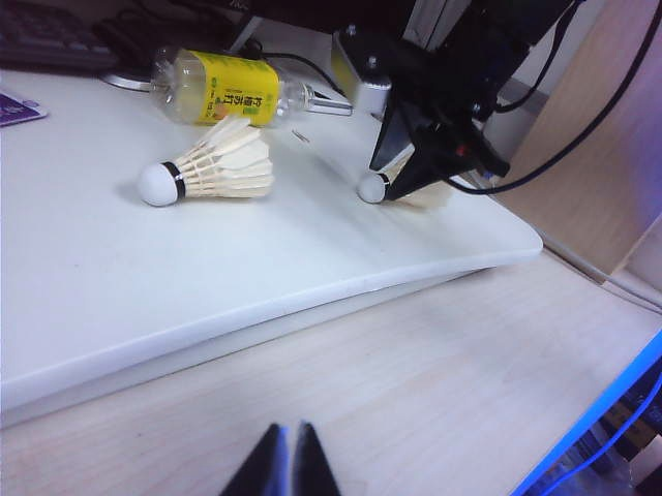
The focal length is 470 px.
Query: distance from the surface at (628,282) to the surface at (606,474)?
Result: Measured point to point, the surface at (628,282) and the surface at (606,474) are 800 mm apart.
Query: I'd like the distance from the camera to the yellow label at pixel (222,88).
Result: The camera's distance to the yellow label at pixel (222,88) comes out to 430 mm.
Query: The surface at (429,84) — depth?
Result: The surface at (429,84) appears at a camera distance of 355 mm.
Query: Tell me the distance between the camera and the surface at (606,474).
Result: The distance between the lens and the surface at (606,474) is 1191 mm.
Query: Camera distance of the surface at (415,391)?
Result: The surface at (415,391) has a depth from the camera of 348 mm.
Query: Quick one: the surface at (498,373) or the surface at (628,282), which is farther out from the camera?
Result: Of the pair the surface at (628,282) and the surface at (498,373), the one farther out is the surface at (628,282).
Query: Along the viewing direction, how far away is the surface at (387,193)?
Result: Relative to the camera, the surface at (387,193) sits at a depth of 430 mm.
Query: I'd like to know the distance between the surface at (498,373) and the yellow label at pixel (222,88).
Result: Taking depth into account, the surface at (498,373) and the yellow label at pixel (222,88) are 351 mm apart.
